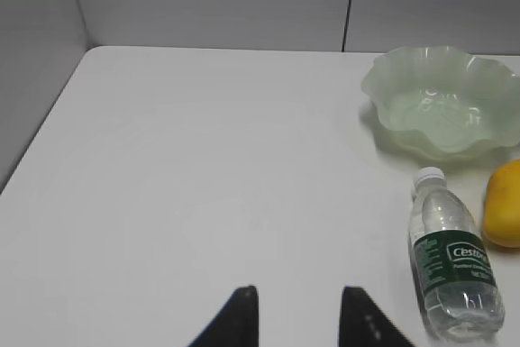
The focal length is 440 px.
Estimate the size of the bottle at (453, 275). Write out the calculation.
Actual span ≈ 17.5 cm
Endpoints: (419, 170), (474, 338)
Span in the image = √((474 - 419)² + (338 - 170)²) = 177 px
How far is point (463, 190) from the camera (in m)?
0.502
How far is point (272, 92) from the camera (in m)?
0.619
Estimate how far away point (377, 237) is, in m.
0.450
